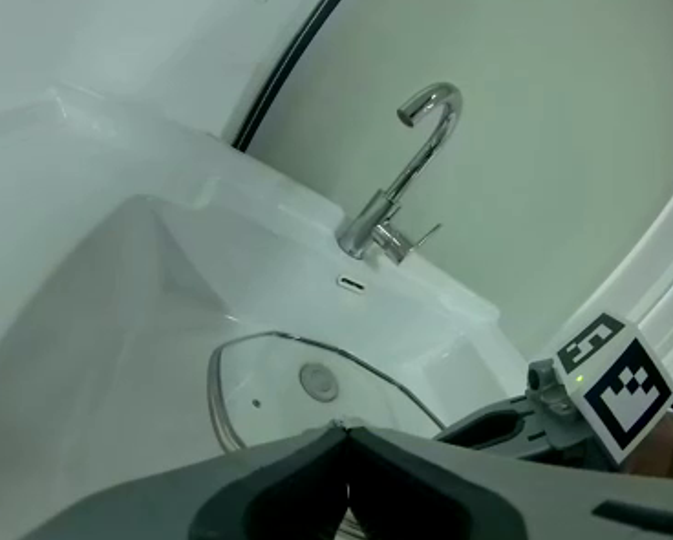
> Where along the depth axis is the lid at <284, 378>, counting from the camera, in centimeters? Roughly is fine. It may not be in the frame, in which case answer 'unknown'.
35 cm
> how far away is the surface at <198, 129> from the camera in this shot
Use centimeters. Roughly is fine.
35 cm
